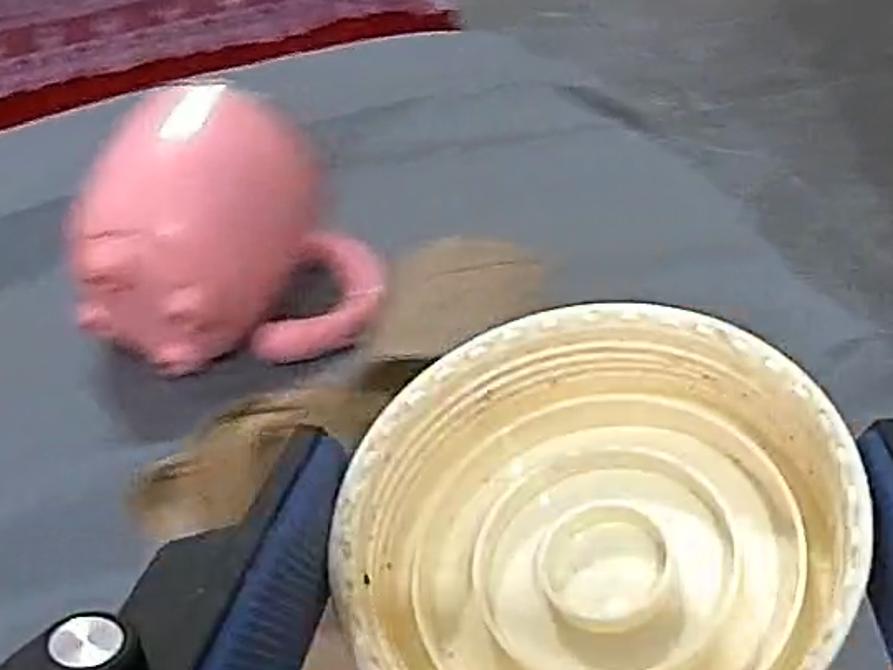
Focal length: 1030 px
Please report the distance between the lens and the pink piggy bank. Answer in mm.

Approximately 298 millimetres.

